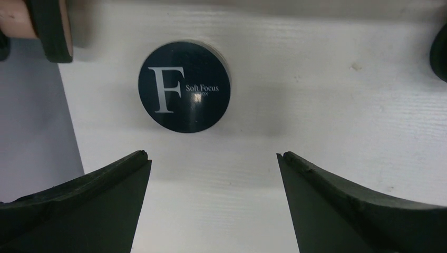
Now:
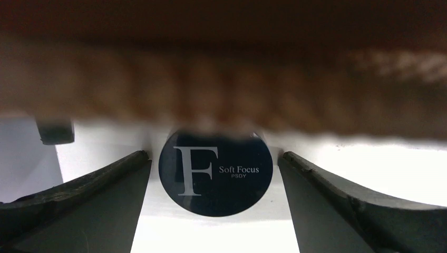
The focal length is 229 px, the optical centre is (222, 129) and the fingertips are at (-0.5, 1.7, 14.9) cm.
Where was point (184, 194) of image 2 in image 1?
[160, 111]
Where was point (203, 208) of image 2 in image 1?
[175, 124]
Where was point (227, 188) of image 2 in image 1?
[194, 106]
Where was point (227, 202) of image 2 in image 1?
[195, 119]
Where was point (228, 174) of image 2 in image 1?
[193, 92]
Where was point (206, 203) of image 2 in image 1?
[178, 119]
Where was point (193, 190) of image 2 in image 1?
[167, 107]
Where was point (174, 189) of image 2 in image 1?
[152, 107]
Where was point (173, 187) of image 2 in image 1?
[151, 105]
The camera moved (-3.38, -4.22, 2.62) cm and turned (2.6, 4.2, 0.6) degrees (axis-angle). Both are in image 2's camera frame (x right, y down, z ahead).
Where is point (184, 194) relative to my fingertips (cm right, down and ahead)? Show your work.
Match in image 1: (160, 111)
Lens distortion: small
Without the rotation = (160, 111) rotated by (-2.6, -4.2, -0.6) degrees = (142, 122)
Shift in y = 122 - 194 = -72 px
Pixels from centre = 122 - 129 = -7 px
Depth = (focal length * move down - pixels from centre * move ahead) / shift = (229 * (-4.22) - (-7) * 2.62) / (-72) = (-966.38 - (-18.34)) / (-72) = -948.04 / (-72) = 13.2 cm
Right of the camera = (x - centre x) * depth / focal length = (184 - 222) * 13.2 / 229 = -2.2 cm
Down from the camera = (y - centre y) * depth / focal length = (194 - 129) * 13.2 / 229 = 3.7 cm
From the fingertips = (right, down, depth) - fingertips = (-2.2, 3.7, 13.2) - (-0.5, 1.7, 14.9) = (-1.7, 2.0, -1.7) cm
Would the fingertips close on that exact spot? maybe
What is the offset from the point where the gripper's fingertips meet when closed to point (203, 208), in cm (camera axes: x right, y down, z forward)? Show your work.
Match in image 1: (175, 124)
Lens distortion: small
Without the rotation = (175, 124) rotated by (-2.6, -4.2, -0.6) degrees = (157, 135)
Shift in y = 135 - 208 = -73 px
Pixels from centre = 135 - 129 = 6 px
Depth = (focal length * move down - pixels from centre * move ahead) / shift = (229 * (-4.22) - 6 * 2.62) / (-73) = (-966.38 - 15.72) / (-73) = -982.1 / (-73) = 13.5 cm
Right of the camera = (x - centre x) * depth / focal length = (203 - 222) * 13.5 / 229 = -1.1 cm
Down from the camera = (y - centre y) * depth / focal length = (208 - 129) * 13.5 / 229 = 4.7 cm
From the fingertips = (right, down, depth) - fingertips = (-1.1, 4.7, 13.5) - (-0.5, 1.7, 14.9) = (-0.6, 3.0, -1.4) cm
Would the fingertips close on that exact spot? maybe
